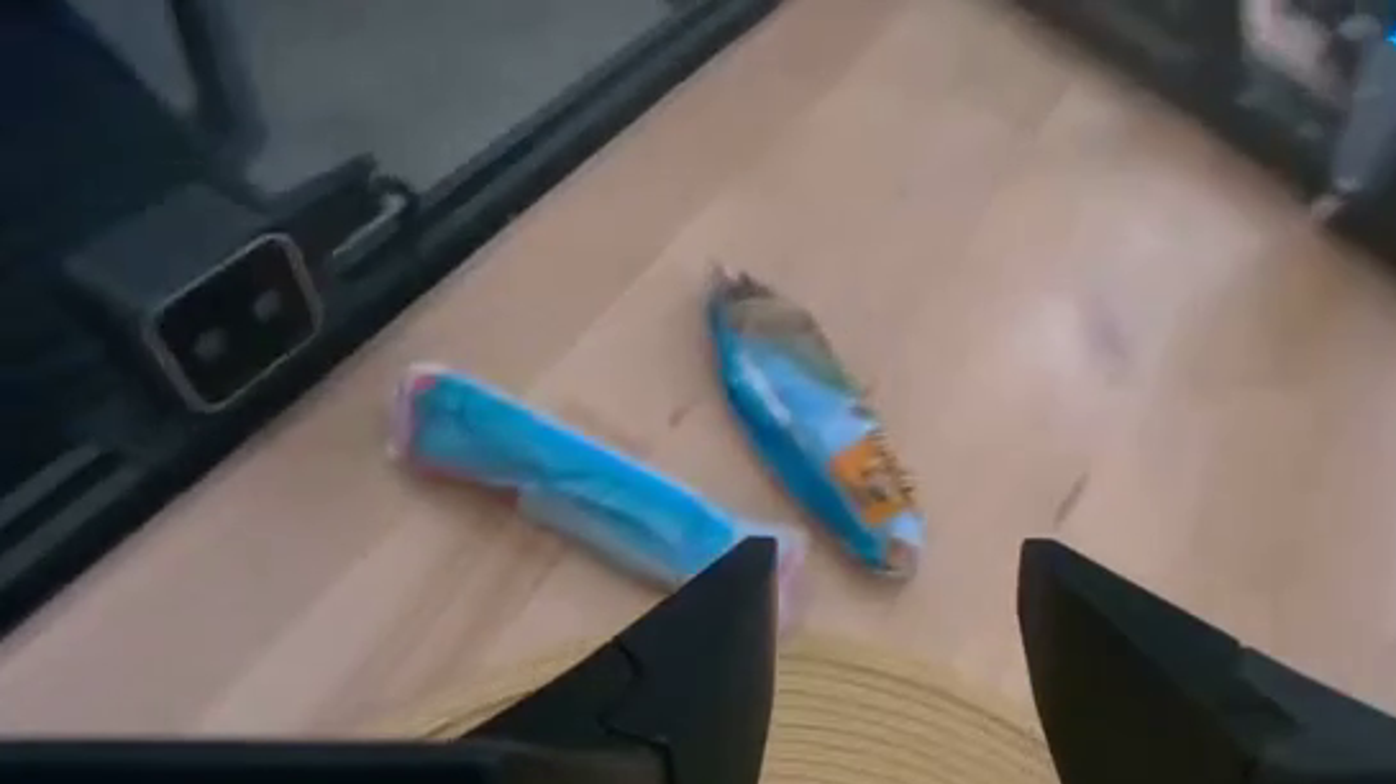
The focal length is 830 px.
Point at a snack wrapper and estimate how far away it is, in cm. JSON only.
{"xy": [795, 393], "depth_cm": 28.0}
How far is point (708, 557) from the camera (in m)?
0.245
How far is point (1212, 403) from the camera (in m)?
0.370
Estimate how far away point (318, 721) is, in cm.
21.0
